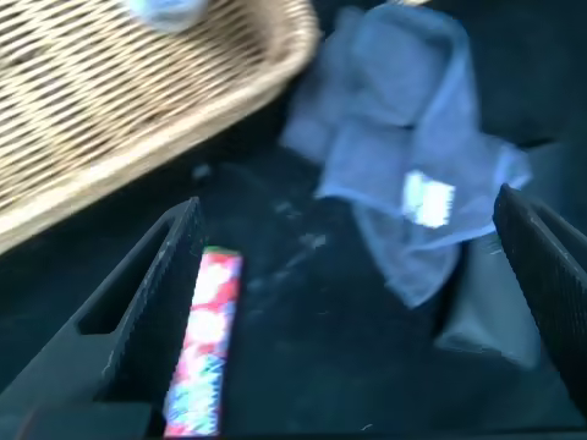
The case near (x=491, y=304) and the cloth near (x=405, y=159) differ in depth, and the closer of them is the cloth.
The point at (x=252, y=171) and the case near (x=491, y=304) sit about 7.6 inches from each other.
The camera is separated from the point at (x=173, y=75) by 9.6 inches.
